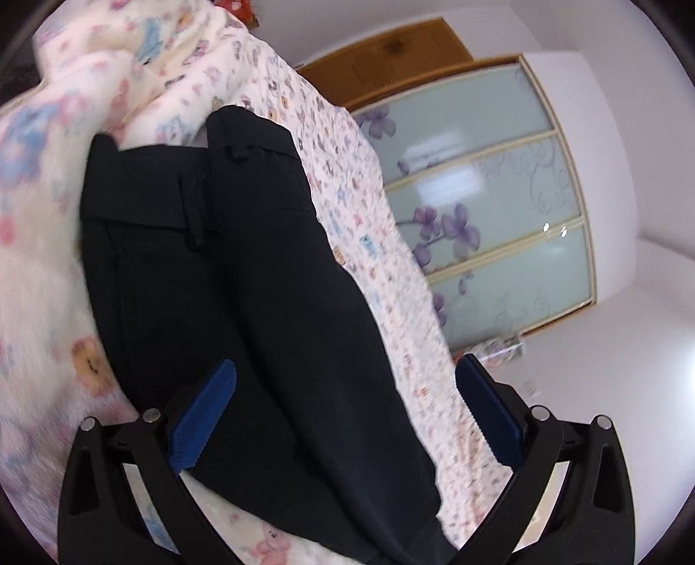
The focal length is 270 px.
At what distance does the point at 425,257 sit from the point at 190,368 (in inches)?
88.17

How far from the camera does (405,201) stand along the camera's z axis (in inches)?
82.48

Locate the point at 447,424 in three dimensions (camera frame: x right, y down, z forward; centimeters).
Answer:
(37.9, 52.7, 85.6)

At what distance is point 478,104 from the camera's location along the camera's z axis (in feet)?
5.480

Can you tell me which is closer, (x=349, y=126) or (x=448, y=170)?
(x=349, y=126)

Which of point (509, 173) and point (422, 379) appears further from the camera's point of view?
point (509, 173)

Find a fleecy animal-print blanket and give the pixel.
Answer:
[39,277]

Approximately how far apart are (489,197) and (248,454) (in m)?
2.338

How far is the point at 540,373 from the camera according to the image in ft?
5.573

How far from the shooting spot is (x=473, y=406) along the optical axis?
0.091 metres

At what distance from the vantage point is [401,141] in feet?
6.395

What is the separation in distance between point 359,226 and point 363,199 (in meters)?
0.153

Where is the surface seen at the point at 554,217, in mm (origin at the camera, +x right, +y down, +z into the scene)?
(1869, -601, 1807)

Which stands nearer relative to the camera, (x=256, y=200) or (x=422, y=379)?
(x=256, y=200)

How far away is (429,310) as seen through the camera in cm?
126.9

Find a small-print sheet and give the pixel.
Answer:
(391, 282)

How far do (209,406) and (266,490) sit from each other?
8.4cm

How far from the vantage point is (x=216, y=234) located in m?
0.149

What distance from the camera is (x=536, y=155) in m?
1.681
